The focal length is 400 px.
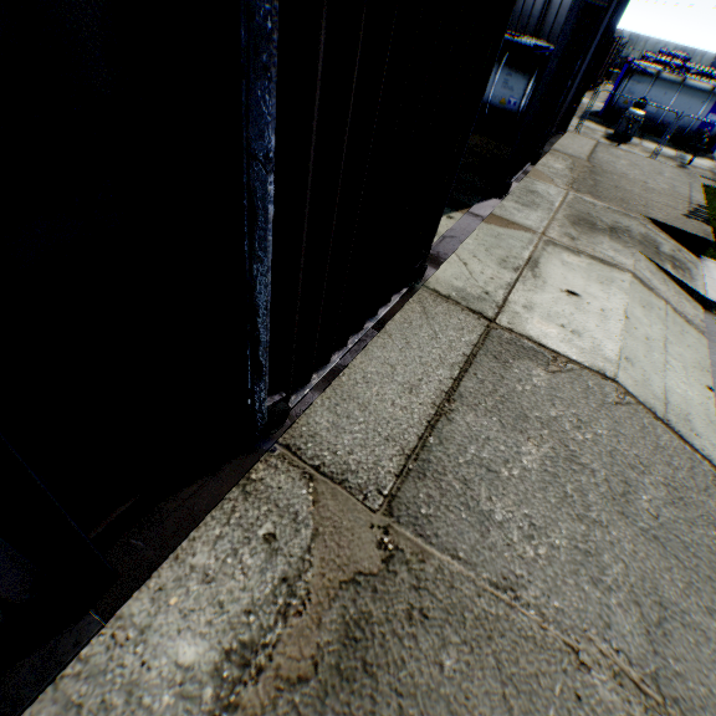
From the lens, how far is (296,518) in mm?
4232

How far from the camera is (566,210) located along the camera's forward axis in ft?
38.7

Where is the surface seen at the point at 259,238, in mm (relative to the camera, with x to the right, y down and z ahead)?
(-725, -882, 2909)

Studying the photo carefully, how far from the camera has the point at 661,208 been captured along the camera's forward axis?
44.4 ft

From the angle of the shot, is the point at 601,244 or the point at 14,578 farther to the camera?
the point at 601,244

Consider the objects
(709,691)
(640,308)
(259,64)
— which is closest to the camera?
(259,64)

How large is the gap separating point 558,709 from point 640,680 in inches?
42.3

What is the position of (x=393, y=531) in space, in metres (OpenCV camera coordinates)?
(0.39, 1.87, 4.33)

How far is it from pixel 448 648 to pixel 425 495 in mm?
1455

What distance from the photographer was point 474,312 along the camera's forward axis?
7395mm

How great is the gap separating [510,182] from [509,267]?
4.07 m

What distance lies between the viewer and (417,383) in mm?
5896

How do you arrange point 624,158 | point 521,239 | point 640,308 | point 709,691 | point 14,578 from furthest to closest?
point 624,158
point 521,239
point 640,308
point 709,691
point 14,578

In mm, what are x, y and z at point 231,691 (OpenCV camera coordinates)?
(-1010, 2675, 3210)

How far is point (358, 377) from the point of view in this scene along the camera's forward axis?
19.0 ft

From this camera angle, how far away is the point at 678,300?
1011 centimetres

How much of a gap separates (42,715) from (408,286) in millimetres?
6809

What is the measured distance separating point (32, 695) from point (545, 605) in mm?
4460

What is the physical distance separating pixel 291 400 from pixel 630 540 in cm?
451

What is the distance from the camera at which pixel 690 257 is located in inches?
474

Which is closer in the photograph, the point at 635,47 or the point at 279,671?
the point at 279,671

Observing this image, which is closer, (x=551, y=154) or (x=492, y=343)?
(x=492, y=343)

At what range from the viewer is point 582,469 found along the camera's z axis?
5.35 m
